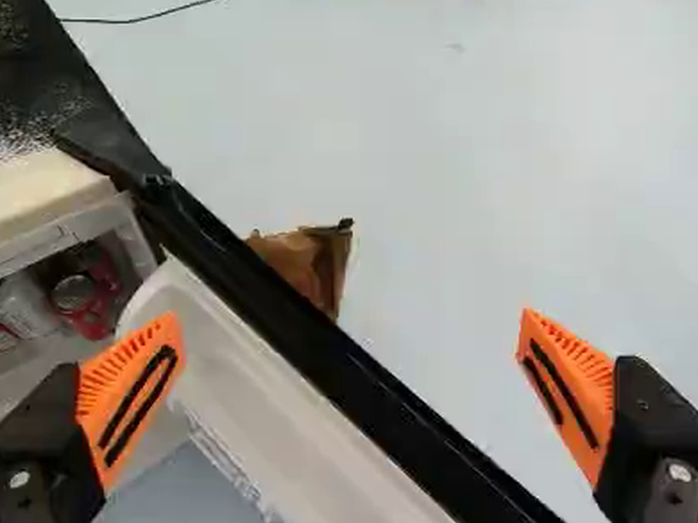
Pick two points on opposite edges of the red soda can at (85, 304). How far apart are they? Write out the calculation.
Actual size ~ 5.8 cm
Edges: (69, 323), (100, 289)
Size in pixels = sqrt((100 - 69)**2 + (323 - 289)**2) = 46 px
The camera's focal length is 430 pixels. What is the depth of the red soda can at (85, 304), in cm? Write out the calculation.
Depth = focal length * actual size / size in pixels = 430 * 5.8 / 46 = 54.2 cm
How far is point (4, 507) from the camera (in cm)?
9.7
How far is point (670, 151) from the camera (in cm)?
176.3
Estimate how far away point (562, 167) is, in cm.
161.2
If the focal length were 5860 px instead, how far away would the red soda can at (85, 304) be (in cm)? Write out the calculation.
Depth = focal length * actual size / size in pixels = 5860 * 5.8 / 46 = 738.9 cm
